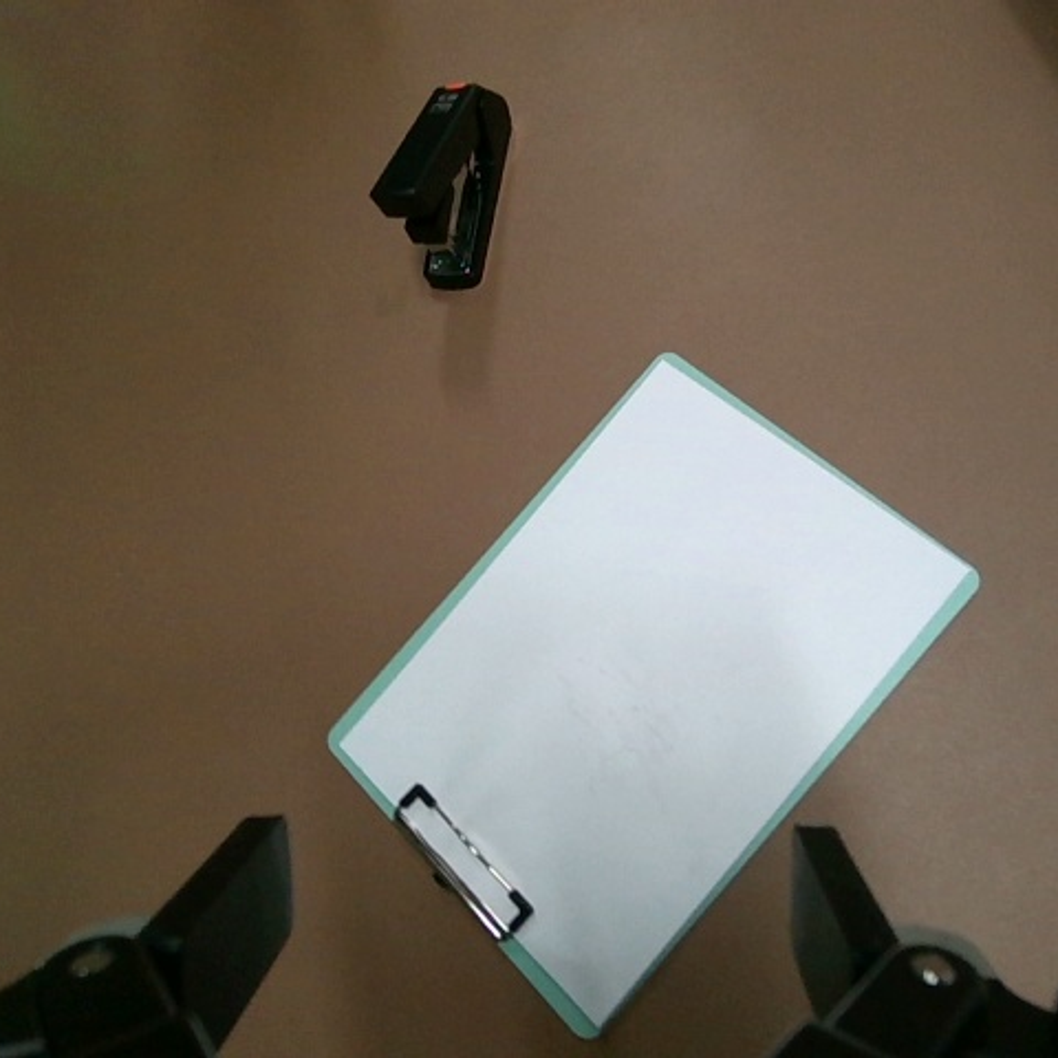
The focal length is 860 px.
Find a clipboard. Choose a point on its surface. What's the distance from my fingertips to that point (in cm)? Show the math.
Where the fingertips would meet: at (548, 843), depth: about 16.4 cm
Clipboard: at (627, 695), depth: about 46.2 cm
Forward = object depth - fingertip depth = 46.2 - 16.4 = 29.8 cm
Right of the fingertips: about 2.3 cm
Down from the fingertips: about 2.8 cm
Distance = sqrt(forward^2 + right^2 + down^2) = sqrt(29.8^2 + 2.3^2 + 2.8^2) = 30.0 cm
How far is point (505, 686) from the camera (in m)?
0.481
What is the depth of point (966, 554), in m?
0.439
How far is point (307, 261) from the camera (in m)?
0.605
